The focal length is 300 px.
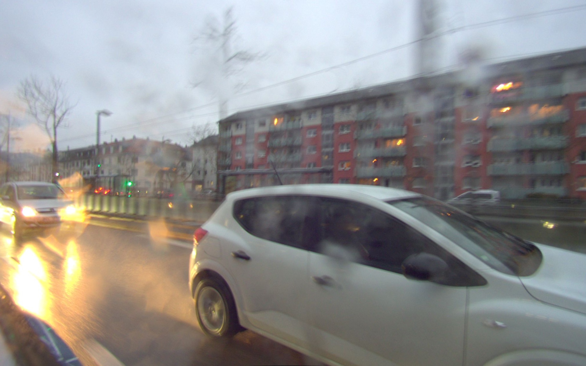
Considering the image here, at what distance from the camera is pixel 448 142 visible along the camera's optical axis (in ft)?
122

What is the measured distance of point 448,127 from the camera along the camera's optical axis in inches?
1669

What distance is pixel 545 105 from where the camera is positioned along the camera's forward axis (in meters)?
32.8

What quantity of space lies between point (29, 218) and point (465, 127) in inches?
1573

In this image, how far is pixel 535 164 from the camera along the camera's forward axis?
3204 cm

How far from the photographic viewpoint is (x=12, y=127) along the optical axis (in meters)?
24.9

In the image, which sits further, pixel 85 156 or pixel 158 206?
pixel 85 156

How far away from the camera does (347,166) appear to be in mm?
49272

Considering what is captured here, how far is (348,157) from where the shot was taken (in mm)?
44348

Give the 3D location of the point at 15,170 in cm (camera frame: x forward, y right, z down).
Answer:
(984, -884, -37)

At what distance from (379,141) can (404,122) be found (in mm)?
3895

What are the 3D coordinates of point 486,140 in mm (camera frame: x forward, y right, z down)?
(34736, 22602, -4560)

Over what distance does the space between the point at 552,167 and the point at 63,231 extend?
40.6 metres

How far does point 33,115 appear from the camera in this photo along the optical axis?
1762 cm

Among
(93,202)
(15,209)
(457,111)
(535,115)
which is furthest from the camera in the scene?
(457,111)

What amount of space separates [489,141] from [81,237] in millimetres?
38927

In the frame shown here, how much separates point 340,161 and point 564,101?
25.4 m

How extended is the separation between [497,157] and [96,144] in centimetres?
3907

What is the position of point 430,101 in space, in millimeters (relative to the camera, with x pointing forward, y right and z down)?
(5773, 2687, -1491)

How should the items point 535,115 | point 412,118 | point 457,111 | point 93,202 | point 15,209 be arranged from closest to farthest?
point 15,209
point 93,202
point 535,115
point 457,111
point 412,118

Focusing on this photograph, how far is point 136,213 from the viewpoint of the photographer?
11453mm

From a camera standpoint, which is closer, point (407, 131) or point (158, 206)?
point (158, 206)

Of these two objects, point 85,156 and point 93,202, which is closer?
point 93,202
